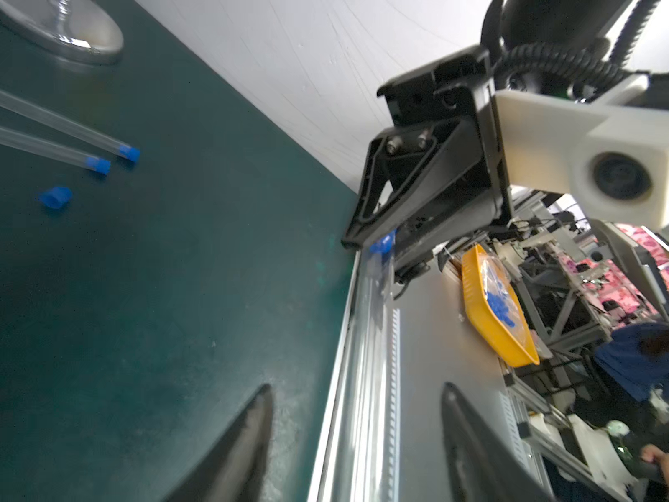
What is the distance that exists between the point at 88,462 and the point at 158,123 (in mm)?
402

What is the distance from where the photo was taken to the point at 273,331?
1.240 feet

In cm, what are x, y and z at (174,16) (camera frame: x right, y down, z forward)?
(-34.8, -48.0, 62.9)

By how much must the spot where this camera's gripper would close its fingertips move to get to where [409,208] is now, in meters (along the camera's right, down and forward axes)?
(0.036, -0.071, 0.063)

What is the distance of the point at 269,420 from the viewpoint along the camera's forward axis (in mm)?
97

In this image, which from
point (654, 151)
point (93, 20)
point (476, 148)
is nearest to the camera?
point (654, 151)

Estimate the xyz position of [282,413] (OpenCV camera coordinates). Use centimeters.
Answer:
(-5.8, 17.2, 33.0)

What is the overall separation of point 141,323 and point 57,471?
4.33 inches

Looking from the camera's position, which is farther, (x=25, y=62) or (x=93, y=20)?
(x=93, y=20)

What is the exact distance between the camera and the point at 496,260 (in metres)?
0.971

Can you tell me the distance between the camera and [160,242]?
1.143ft

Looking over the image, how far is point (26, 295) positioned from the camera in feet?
0.837

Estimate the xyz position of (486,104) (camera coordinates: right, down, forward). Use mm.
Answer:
(81, -73, 142)

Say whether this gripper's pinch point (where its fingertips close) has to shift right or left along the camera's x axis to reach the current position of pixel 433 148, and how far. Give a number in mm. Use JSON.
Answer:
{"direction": "right", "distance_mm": 51}

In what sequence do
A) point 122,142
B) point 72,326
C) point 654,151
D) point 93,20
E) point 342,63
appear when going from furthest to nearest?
point 342,63 > point 93,20 > point 122,142 > point 72,326 > point 654,151

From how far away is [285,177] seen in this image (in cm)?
57.6

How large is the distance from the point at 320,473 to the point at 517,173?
344mm

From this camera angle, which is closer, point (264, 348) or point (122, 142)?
point (264, 348)

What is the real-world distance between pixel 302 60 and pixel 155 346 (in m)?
0.612

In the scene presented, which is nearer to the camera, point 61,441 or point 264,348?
point 61,441

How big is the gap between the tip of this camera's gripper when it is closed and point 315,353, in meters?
0.316

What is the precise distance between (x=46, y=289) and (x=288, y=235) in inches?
11.39

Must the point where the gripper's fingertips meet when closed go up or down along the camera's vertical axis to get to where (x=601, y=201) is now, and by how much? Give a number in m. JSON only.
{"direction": "up", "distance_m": 0.070}

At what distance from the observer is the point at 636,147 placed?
101mm

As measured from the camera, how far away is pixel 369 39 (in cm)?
59.1

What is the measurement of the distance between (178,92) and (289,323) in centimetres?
42.7

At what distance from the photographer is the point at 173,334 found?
0.305 meters
